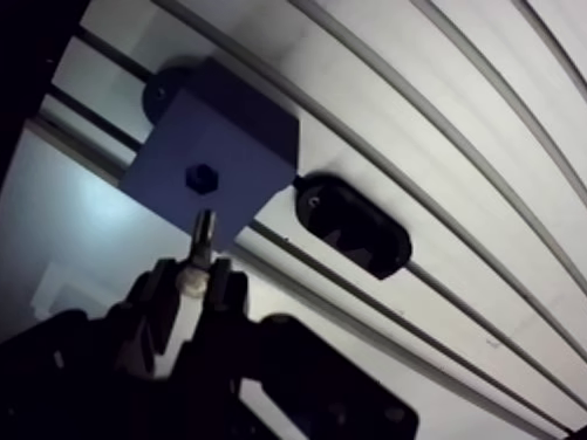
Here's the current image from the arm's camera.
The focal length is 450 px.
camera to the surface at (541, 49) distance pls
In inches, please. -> roughly 10.0 in
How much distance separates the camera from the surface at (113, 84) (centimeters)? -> roughly 28.0 cm
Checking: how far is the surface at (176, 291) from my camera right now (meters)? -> roughly 0.166 m
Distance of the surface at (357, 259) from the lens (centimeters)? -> roughly 31.2 cm
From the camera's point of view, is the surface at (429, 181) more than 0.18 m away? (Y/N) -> Y
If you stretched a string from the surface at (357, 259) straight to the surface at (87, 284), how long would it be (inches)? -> roughly 9.4 in
